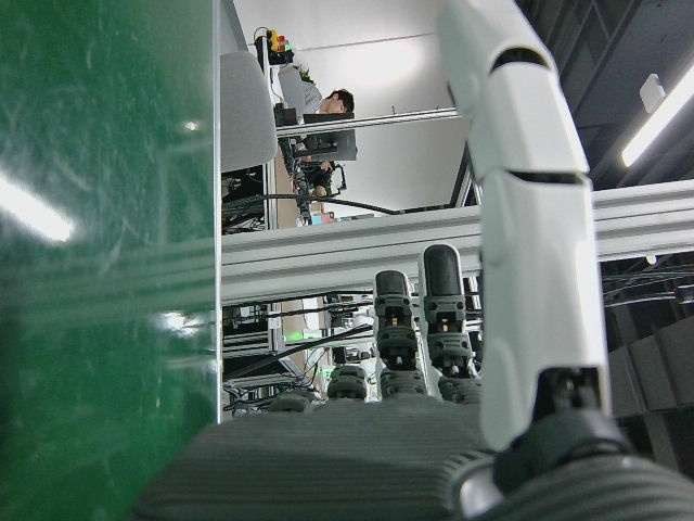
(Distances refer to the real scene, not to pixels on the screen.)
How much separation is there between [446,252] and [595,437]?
0.18 metres

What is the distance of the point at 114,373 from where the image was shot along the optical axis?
0.583ft

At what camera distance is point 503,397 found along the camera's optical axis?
2.98 inches

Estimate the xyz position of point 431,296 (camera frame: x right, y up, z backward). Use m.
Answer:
(0.038, -0.015, -0.232)

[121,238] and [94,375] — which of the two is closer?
[94,375]

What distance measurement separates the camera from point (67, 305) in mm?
151

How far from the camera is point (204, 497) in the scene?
8.6cm

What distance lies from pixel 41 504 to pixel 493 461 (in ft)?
0.39

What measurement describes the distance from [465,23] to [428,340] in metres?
0.15

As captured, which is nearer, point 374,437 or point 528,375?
point 528,375

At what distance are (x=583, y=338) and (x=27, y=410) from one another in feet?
0.43

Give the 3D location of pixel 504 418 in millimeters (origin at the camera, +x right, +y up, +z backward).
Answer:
(23, -23, -75)

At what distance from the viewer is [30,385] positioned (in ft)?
0.43

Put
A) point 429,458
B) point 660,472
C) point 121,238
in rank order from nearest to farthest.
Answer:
point 660,472
point 429,458
point 121,238

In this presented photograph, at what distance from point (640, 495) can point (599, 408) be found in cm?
1.2

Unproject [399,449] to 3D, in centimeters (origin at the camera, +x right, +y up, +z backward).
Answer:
(0.9, -3.3, -9.1)

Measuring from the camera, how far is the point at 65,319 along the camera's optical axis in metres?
0.15

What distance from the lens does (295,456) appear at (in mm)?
92

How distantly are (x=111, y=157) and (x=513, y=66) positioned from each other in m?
0.16

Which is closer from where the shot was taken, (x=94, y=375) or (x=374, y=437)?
(x=374, y=437)

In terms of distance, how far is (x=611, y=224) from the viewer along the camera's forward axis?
46.9 centimetres

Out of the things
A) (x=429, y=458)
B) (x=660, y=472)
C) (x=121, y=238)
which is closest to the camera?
(x=660, y=472)

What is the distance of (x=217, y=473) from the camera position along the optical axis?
90 millimetres
